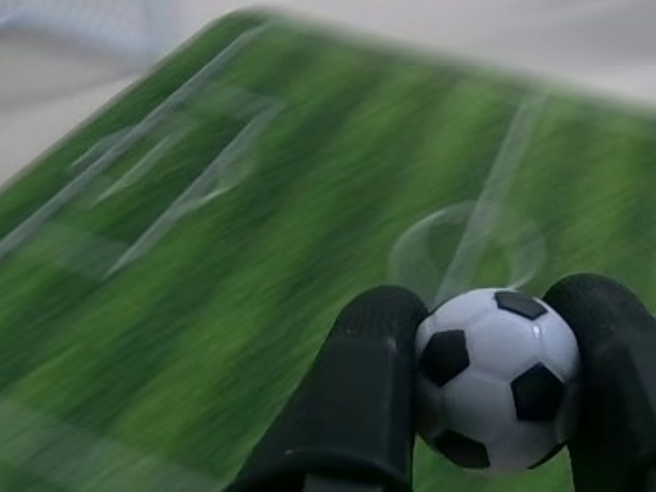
**I'm checking: the soccer ball near (494, 379) further than 5.2 cm from the camera?**
Yes.

**In this picture, how far from the camera is the point at (313, 114)?**
Roughly 25.6 cm.

**Estimate the distance from the camera to the point at (138, 264).**
Roughly 19.8 cm.

**If you measured from the camera, would the point at (268, 100) or the point at (421, 246) be closer?**
The point at (421, 246).

**Guess how far the point at (181, 172) is from the lens.**
Roughly 23.0 cm.

**What's the distance to the point at (411, 138) from the camera position?**
Roughly 24.2 cm.

**Estimate how far from the lens the point at (445, 404) is.**
Roughly 8.0 cm.

